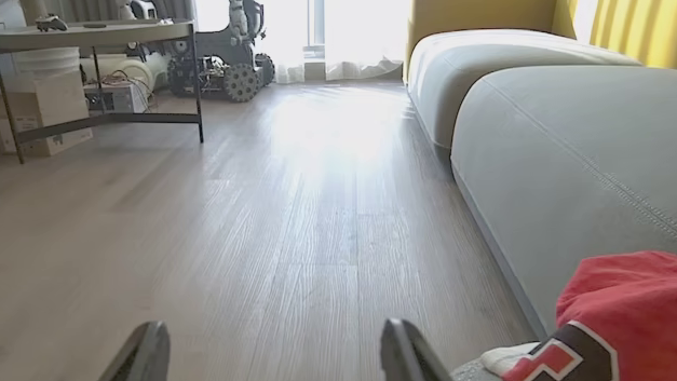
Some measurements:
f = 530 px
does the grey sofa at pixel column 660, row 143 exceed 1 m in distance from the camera no
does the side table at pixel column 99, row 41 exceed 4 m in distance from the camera no
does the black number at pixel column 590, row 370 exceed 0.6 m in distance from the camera no
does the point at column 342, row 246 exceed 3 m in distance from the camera no
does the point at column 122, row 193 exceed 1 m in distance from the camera yes
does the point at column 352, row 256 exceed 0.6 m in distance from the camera yes
